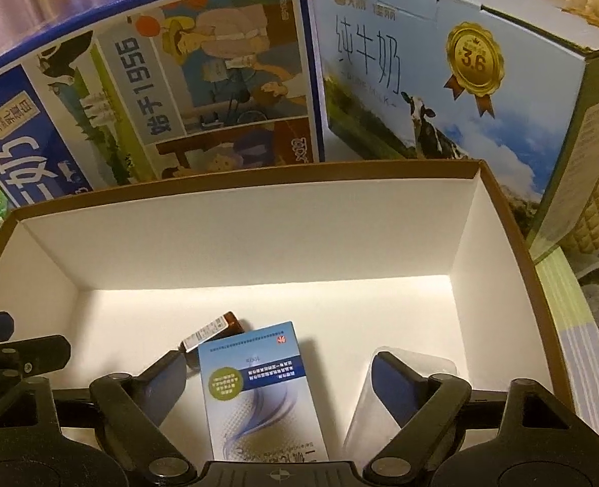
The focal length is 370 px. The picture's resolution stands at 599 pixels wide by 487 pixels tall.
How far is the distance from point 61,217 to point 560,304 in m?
0.402

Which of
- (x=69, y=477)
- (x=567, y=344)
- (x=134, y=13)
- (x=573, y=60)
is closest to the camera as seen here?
(x=69, y=477)

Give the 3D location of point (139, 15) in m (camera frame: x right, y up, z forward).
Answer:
(-0.090, 0.135, 0.178)

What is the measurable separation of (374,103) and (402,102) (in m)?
0.044

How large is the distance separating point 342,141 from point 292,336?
10.58 inches

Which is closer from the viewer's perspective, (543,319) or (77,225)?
(543,319)

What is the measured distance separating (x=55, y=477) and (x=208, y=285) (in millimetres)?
265

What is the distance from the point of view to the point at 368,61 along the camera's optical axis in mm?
298

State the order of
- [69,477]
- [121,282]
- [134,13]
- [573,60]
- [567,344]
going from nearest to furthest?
[69,477] < [573,60] < [134,13] < [567,344] < [121,282]

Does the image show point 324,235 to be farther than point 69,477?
Yes

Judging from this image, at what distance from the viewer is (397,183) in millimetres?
219

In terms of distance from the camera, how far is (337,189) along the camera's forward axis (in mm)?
225

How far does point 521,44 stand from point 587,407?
25.0 centimetres

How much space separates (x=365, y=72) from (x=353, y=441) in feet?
0.967

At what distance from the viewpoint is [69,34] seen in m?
0.176

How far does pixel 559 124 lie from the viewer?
16.1 cm

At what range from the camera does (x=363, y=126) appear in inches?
14.38

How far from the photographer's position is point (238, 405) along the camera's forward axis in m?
0.206

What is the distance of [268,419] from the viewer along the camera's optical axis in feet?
0.652

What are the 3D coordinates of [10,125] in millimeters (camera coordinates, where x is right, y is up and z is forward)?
(-213, 93, 213)

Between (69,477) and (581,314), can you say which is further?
(581,314)

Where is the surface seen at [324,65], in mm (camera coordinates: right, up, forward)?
(28, 188, 370)

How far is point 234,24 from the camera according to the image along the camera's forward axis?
0.192 metres
